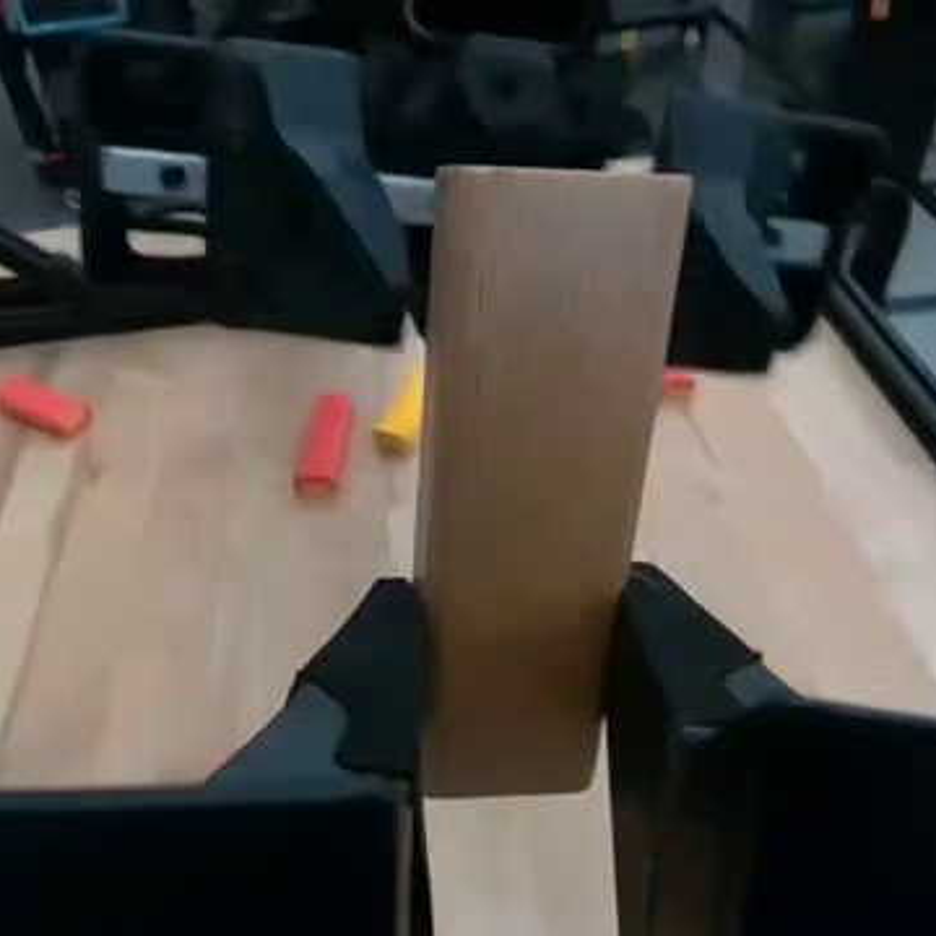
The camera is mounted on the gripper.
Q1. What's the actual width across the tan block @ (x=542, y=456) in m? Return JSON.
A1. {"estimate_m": 0.024}

